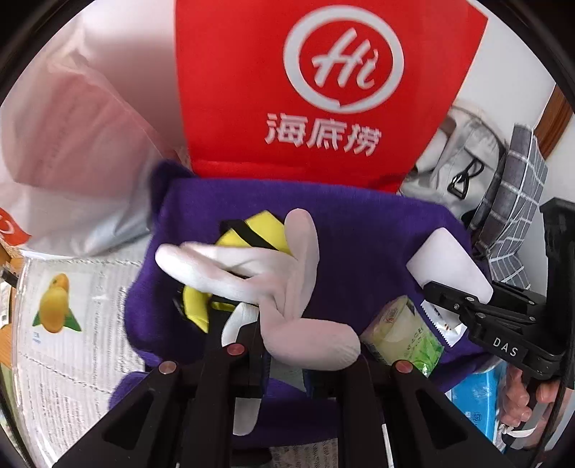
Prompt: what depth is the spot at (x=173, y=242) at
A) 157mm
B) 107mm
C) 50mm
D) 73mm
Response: A

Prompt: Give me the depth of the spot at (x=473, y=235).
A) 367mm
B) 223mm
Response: B

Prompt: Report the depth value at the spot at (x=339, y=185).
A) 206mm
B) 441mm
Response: A

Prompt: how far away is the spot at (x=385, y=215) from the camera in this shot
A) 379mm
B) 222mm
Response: B

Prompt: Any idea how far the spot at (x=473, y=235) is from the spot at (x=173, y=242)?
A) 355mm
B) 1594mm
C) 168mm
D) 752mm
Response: A

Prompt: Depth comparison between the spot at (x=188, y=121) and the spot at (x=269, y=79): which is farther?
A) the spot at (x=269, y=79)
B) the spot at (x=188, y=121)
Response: B

